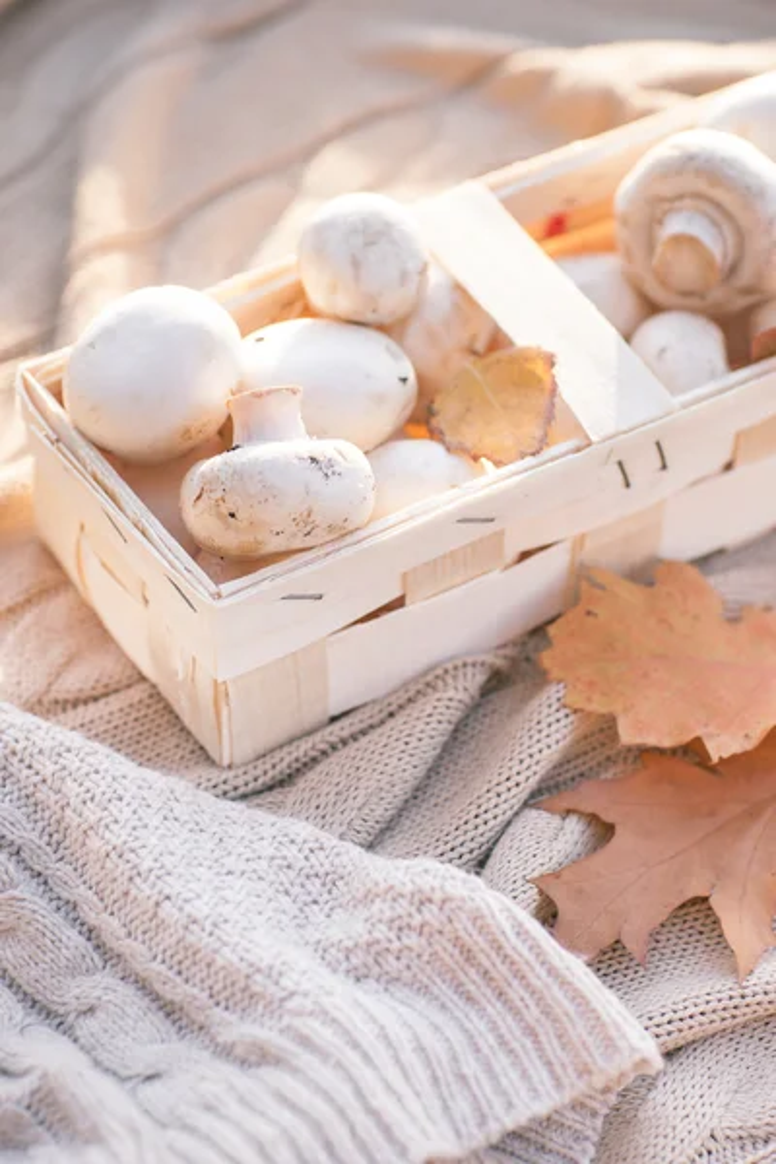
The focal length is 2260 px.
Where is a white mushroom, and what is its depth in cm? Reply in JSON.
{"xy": [276, 484], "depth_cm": 57.9}
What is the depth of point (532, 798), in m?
0.628
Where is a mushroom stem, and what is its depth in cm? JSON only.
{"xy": [689, 253], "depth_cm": 65.7}
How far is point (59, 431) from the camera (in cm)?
62.4
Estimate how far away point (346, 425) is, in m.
0.622
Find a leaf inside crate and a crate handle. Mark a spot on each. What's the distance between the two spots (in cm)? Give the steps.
Leaf inside crate: pixel (497, 406), depth ≈ 63.4 cm
Crate handle: pixel (542, 309), depth ≈ 65.9 cm
Gap across the image ≈ 3.3 cm
Depth gap = 65.9 - 63.4 = 2.5 cm
Straight-line distance = √(gap across the image² + depth gap²) = √(3.3² + 2.5²) = 4.1 cm
